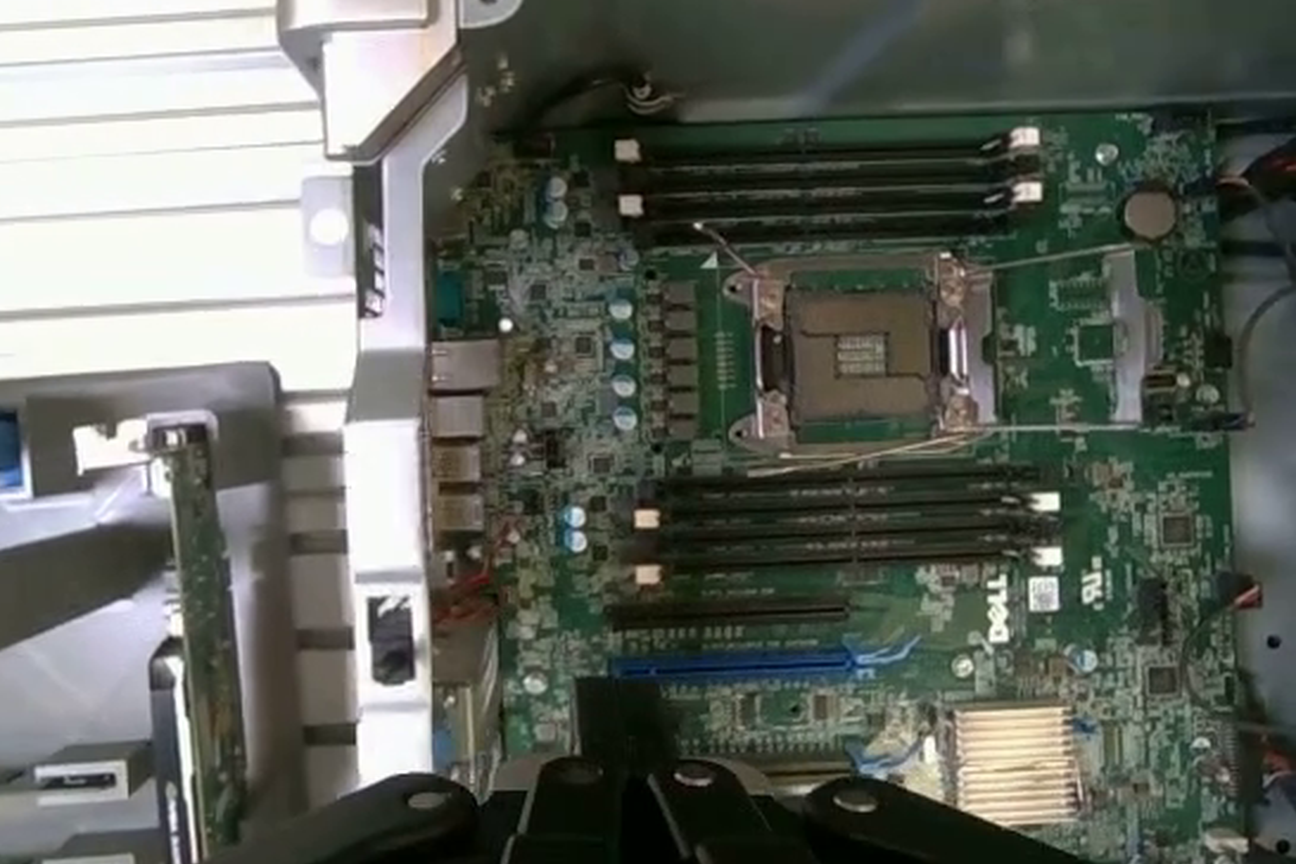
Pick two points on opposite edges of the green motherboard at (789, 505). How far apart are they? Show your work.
Physical span ≈ 28.6 cm
Edges: (481, 508), (1227, 503)
Span in pixels = √((1227 − 481)² + (508 − 503)²) = 746 px
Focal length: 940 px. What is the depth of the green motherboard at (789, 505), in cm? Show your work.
Distance from the camera = focal length × physical span ÷ span in pixels = 940 × 28.6 ÷ 746 = 36.0 cm
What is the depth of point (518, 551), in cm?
36.1
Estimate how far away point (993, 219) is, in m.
0.352
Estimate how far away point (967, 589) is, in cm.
35.8
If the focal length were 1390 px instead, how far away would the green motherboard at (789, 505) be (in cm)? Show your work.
Distance from the camera = focal length × physical span ÷ span in pixels = 1390 × 28.6 ÷ 746 = 53.3 cm
